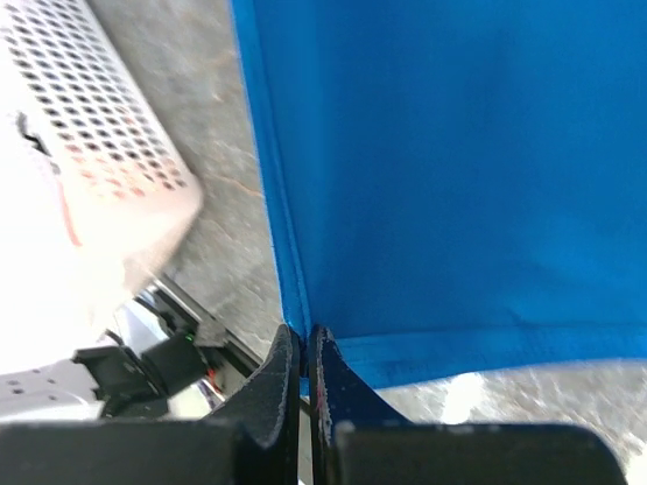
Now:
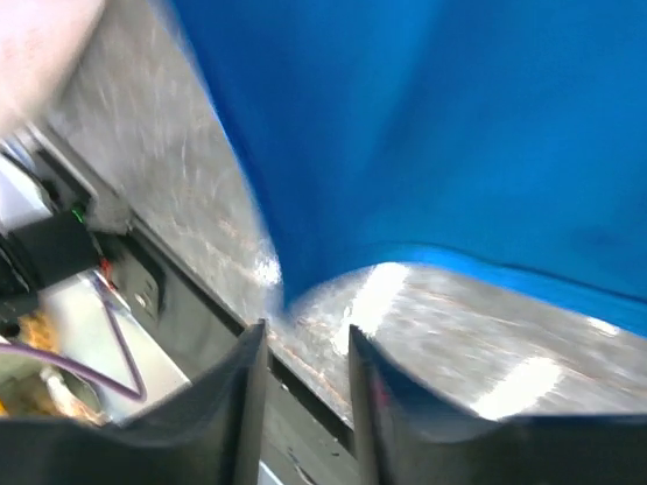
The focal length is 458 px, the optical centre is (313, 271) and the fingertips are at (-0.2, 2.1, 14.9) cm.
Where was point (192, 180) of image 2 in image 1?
[265, 306]
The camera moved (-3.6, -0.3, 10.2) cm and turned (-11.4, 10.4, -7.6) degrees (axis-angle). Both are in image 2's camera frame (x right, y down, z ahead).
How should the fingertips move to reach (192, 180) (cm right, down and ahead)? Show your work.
In image 1: (265, 306)
Lens distortion: small
Corrected for the turn = (265, 306) rotated by (11.4, -10.4, 7.6) degrees = (179, 201)
Disparity in y = 201 - 180 = 21 px
Pixels from centre = 201 - 271 = -70 px
Depth = (focal length × move down - pixels from centre × move ahead) / disparity = (458 × (-0.3) - (-70) × 10.2) / 21 = (-137.4 - (-714)) / 21 = 576.6 / 21 = 27.5 cm
Right of the camera = (x - centre x) × depth / focal length = (192 - 313) × 27.5 / 458 = -7.3 cm
Down from the camera = (y - centre y) × depth / focal length = (180 - 271) × 27.5 / 458 = -5.5 cm
Offset = (right, down, depth) - fingertips = (-7.3, -5.5, 27.5) - (-0.2, 2.1, 14.9) = (-7.1, -7.6, 12.6) cm
Between the fingers? no
